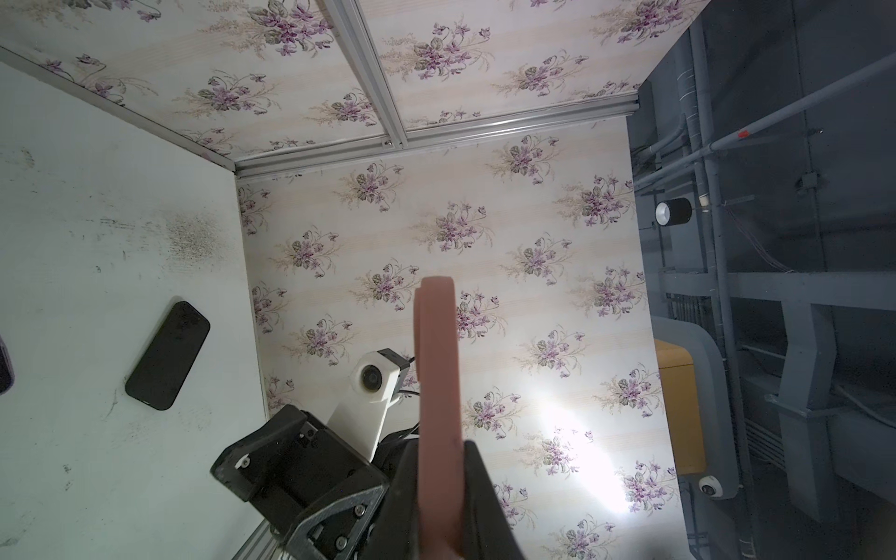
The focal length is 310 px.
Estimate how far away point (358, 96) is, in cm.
61.4
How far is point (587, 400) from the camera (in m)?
0.787
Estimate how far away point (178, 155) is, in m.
0.570
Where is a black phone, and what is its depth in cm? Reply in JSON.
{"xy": [157, 380], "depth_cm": 46.6}
